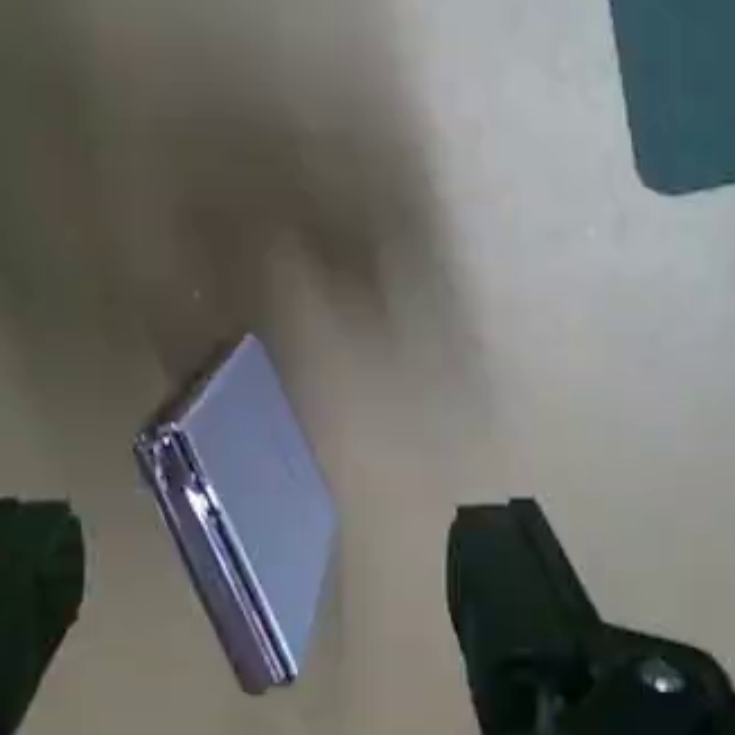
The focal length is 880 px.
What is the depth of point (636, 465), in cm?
28.2
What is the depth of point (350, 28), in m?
0.27
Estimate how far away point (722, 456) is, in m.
0.28
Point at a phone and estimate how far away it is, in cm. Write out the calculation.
Pixel: (262, 467)
Opposite edges: (191, 384), (309, 641)
Span in pixels = sqrt((309 - 191)**2 + (641 - 384)**2) = 283 px
Physical span ~ 7.5 cm
Depth = focal length * physical span / span in pixels = 880 * 7.5 / 283 = 23.3 cm
